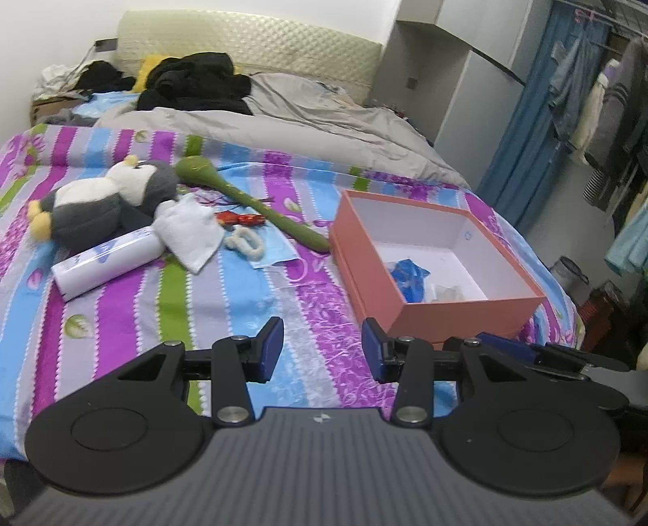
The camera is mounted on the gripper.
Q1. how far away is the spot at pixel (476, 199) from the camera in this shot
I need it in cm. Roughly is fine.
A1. 95 centimeters

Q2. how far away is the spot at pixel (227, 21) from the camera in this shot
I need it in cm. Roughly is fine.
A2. 143 centimeters

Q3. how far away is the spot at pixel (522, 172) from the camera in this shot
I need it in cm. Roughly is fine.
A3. 200 centimeters

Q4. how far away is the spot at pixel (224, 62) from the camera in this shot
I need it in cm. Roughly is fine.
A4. 103 centimeters

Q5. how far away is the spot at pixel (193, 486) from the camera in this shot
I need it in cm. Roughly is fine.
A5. 4 centimeters

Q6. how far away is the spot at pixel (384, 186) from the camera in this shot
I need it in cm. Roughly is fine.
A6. 87 centimeters

